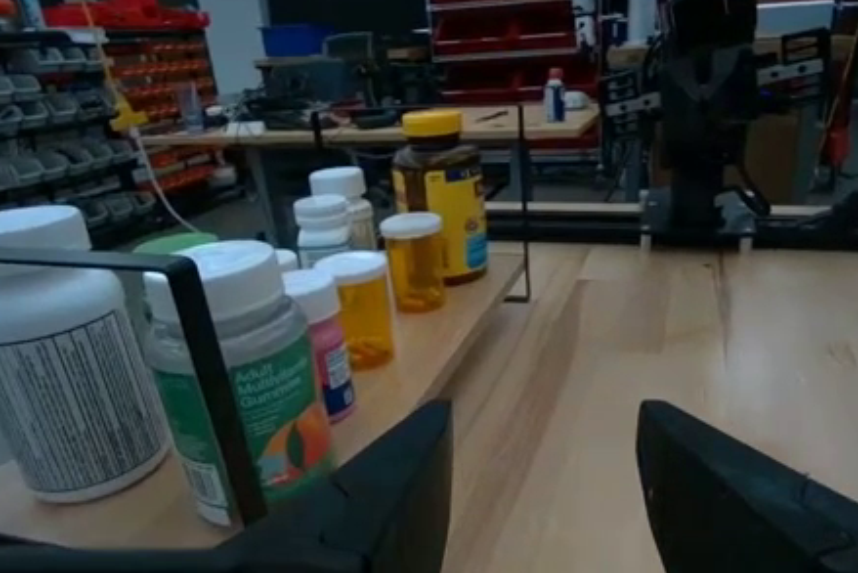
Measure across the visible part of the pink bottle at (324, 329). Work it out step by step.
Physical size ≈ 8.3 cm
Edges: (304, 270), (352, 409)
Size in the image = √((352 − 304)² + (409 − 270)²) = 147 px
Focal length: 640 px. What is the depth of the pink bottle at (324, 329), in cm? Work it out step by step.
Distance = focal length × physical size / size in the image = 640 × 8.3 / 147 = 36.1 cm
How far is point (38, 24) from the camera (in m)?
3.447
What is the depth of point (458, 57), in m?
4.272
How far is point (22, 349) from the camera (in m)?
0.263
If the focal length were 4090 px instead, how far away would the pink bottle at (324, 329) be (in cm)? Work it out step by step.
Distance = focal length × physical size / size in the image = 4090 × 8.3 / 147 = 230.9 cm
